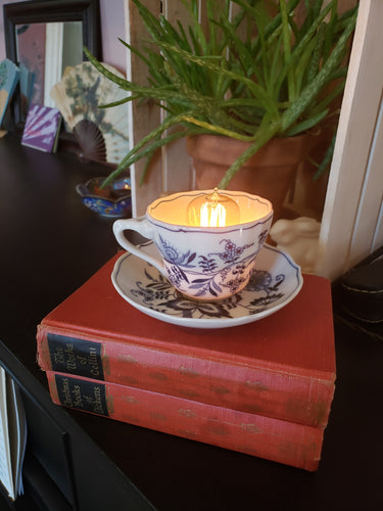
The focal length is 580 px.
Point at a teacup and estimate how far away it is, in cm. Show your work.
Position in the image: (201, 245)
Endpoints: (115, 237), (260, 247)
Apparent size = sqrt((260 - 115)^2 + (247 - 237)^2) = 145 px
True size: about 11.1 cm
Depth = focal length * true size / apparent size = 580 * 11.1 / 145 = 44.4 cm
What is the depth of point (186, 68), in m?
0.577
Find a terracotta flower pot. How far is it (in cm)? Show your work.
Position in the image: (255, 171)
Endpoints: (193, 159), (296, 169)
Apparent size = sqrt((296 - 193)^2 + (169 - 159)^2) = 103 px
True size: about 10.6 cm
Depth = focal length * true size / apparent size = 580 * 10.6 / 103 = 59.7 cm
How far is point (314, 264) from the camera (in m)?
0.555
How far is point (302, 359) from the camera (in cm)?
39.6
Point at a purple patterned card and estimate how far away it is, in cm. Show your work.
Position in the image: (42, 128)
Endpoints: (39, 149), (44, 106)
Apparent size = sqrt((44 - 39)^2 + (149 - 106)^2) = 43 px
True size: about 8.8 cm
Depth = focal length * true size / apparent size = 580 * 8.8 / 43 = 118.7 cm
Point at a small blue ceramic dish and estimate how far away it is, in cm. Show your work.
Position in the image: (107, 197)
Endpoints: (76, 190), (131, 202)
Apparent size = sqrt((131 - 76)^2 + (202 - 190)^2) = 56 px
True size: about 7.6 cm
Depth = focal length * true size / apparent size = 580 * 7.6 / 56 = 78.7 cm
